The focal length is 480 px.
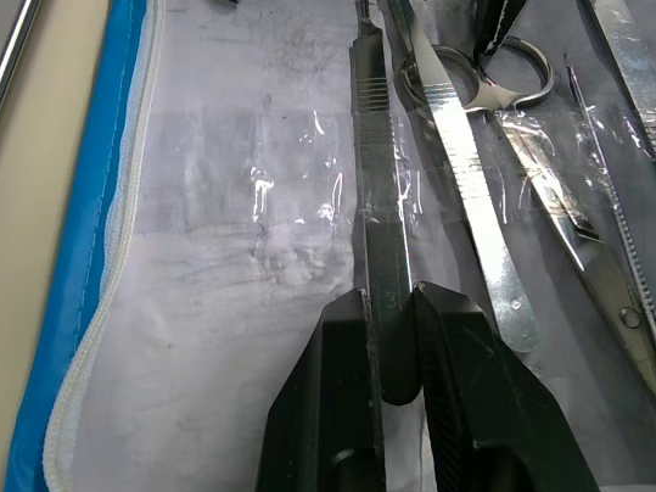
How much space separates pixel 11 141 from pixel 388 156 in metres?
0.103

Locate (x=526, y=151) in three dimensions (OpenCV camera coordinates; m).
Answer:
(0.052, -0.025, 0.127)

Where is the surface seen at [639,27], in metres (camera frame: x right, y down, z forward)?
(0.094, -0.066, 0.145)

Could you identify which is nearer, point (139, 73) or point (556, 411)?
point (556, 411)

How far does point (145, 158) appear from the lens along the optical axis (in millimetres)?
125

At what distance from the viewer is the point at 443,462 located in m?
0.070

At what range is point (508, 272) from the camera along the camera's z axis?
113 mm

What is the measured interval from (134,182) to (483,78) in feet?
0.319

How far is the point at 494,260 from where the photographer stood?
115mm

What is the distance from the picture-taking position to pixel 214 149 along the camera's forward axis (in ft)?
0.415

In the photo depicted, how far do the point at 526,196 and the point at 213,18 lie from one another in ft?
0.331

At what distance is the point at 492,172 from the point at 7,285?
0.403ft

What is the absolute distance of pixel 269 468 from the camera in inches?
2.41

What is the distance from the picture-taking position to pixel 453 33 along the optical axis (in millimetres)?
143

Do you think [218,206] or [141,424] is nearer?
[141,424]

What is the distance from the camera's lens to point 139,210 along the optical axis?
12.0 centimetres

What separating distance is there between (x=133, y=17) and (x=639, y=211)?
0.149 metres

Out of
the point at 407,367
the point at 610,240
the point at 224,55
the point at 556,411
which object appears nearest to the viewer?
the point at 556,411

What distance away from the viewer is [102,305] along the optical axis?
11.2 centimetres

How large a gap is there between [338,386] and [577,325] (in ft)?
0.227

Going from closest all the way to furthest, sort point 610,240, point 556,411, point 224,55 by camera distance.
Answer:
point 556,411 → point 610,240 → point 224,55

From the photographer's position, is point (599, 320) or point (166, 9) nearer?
point (599, 320)

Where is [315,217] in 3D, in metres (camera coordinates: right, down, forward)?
(-0.003, -0.007, 0.119)
